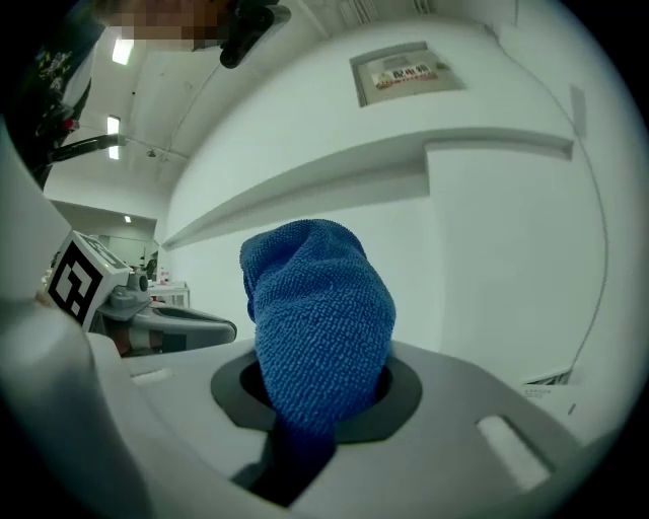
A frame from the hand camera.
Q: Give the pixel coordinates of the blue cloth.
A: (x=319, y=313)
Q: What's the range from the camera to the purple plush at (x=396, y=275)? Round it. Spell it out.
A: No purple plush in this image
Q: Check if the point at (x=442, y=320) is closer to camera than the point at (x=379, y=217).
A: Yes
